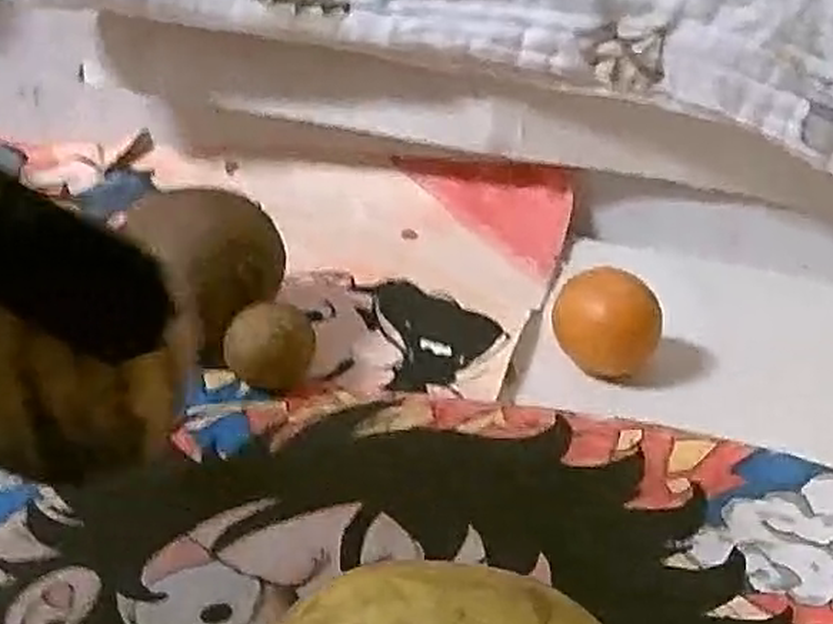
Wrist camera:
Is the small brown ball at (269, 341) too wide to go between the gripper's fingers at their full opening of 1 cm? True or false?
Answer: True
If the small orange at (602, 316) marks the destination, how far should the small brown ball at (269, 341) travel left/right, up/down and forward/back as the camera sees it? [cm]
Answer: 10.1 cm right, 1.0 cm up, 1.8 cm forward
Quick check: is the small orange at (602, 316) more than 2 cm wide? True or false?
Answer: True
